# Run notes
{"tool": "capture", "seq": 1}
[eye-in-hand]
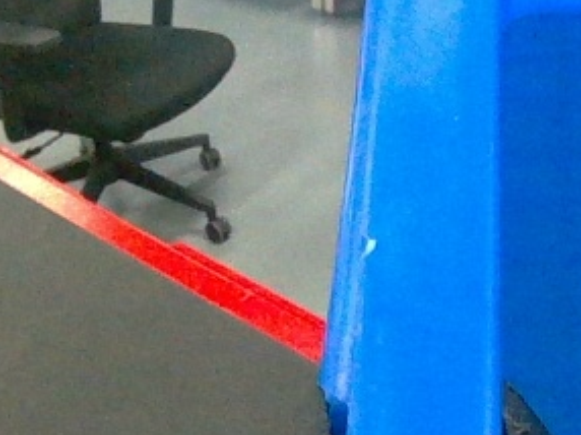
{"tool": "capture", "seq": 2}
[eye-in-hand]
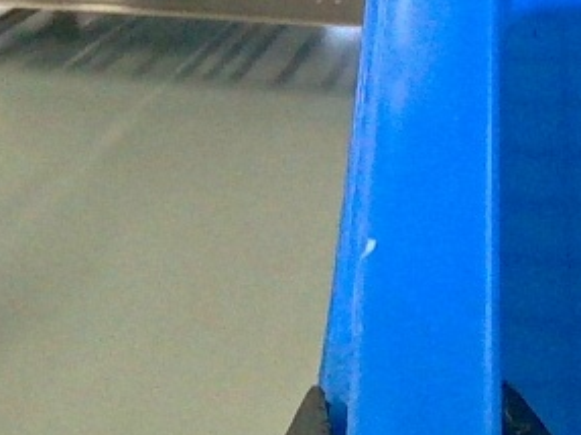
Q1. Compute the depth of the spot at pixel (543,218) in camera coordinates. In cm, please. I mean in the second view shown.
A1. 26.5

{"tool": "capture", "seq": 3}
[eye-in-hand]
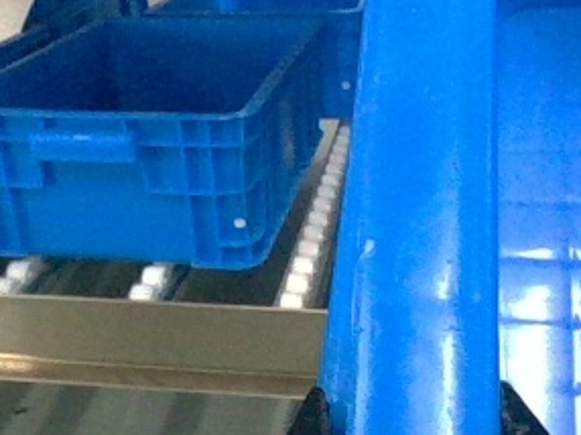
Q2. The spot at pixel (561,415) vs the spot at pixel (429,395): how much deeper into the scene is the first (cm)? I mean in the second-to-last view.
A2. 15.2

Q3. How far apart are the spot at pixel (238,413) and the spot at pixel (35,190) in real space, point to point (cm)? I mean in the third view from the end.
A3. 36.5

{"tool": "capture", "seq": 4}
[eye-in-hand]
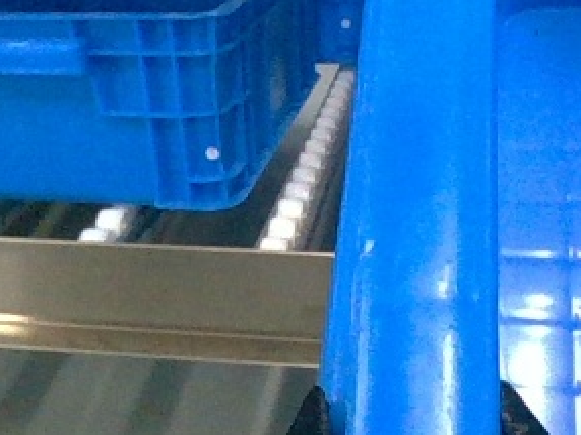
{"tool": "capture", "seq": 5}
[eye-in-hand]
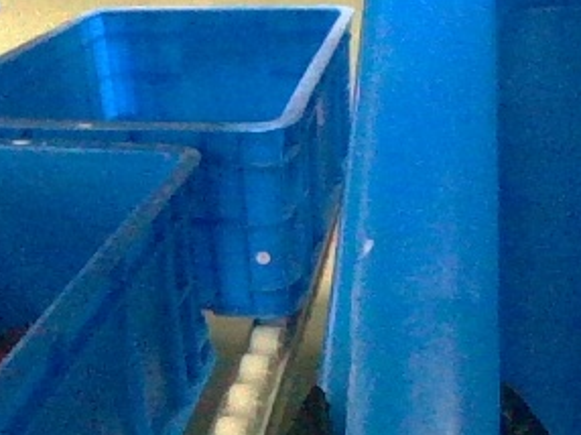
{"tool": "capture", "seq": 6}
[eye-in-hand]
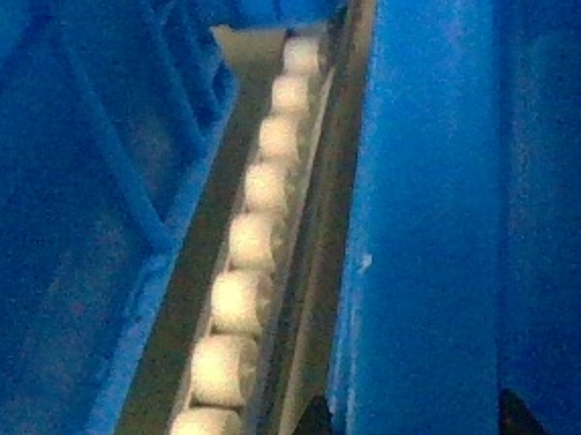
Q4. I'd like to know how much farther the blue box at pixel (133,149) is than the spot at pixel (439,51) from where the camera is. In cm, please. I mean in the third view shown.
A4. 63.4

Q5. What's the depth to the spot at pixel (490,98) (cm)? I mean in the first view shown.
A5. 10.1

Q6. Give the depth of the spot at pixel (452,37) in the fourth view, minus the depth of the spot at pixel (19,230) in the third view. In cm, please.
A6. -72.3

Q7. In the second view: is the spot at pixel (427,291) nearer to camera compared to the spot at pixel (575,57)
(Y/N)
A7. Y

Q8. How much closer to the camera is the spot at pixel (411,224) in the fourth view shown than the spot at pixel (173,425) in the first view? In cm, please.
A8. 40.4

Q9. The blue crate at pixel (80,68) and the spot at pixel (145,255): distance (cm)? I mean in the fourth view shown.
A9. 14.9

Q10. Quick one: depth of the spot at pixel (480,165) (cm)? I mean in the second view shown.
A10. 9.4

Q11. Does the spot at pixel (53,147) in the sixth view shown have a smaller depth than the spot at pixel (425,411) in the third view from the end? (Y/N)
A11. N

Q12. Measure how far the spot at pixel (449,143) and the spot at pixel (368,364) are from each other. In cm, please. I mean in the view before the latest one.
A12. 3.0

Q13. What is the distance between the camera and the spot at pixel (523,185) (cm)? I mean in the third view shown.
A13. 27.4

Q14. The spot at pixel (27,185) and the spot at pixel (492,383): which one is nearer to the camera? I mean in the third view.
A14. spot at pixel (492,383)

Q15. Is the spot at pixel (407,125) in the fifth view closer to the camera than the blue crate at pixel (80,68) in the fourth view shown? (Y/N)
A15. Y

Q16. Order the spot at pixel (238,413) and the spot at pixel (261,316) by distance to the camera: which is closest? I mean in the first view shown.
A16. spot at pixel (238,413)

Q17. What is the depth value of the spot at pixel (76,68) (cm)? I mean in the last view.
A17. 32.4

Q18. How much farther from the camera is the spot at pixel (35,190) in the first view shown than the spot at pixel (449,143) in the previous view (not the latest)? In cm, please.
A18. 67.1

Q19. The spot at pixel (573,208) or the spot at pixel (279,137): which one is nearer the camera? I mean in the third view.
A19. spot at pixel (573,208)

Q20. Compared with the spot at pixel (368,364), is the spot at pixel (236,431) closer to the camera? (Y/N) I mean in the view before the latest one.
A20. N

